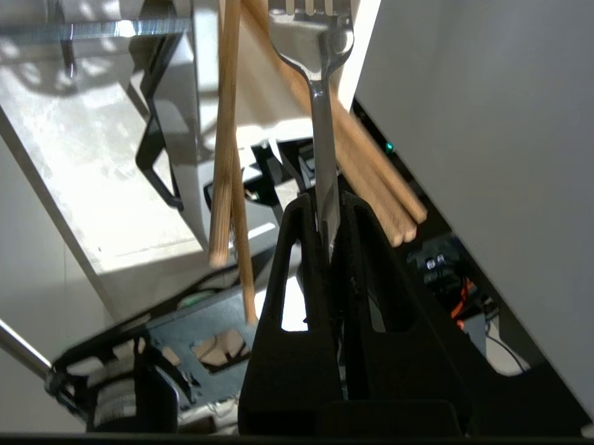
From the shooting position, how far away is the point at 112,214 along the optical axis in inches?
40.77

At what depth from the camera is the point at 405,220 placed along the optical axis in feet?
0.636

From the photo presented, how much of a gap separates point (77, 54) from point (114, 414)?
24.87 inches

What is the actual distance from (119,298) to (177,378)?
100.1 centimetres

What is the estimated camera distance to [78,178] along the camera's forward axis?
914 mm

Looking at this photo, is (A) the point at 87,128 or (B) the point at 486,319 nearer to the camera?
(B) the point at 486,319

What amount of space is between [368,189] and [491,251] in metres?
0.065

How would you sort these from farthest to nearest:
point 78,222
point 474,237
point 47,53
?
point 78,222 > point 47,53 > point 474,237

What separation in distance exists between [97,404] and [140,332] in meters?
0.077

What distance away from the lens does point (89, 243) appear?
1076 millimetres

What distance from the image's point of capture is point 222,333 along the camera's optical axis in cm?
42.5

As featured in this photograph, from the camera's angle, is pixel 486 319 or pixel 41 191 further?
pixel 41 191

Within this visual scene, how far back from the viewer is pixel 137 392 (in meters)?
0.384

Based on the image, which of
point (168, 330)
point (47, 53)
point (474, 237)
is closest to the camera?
point (474, 237)

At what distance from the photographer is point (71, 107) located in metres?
0.783

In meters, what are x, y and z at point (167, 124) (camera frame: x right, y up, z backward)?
(-0.195, 0.146, -0.604)

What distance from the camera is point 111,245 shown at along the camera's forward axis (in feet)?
3.658

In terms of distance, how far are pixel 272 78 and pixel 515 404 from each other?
24.1cm

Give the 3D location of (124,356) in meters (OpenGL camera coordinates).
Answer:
(-0.177, -0.137, -0.407)

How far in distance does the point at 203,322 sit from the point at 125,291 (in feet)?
3.312

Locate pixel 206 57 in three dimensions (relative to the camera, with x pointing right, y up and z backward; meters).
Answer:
(-0.038, 0.068, -0.167)

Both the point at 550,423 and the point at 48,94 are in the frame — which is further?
the point at 48,94

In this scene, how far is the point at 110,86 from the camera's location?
2.568ft
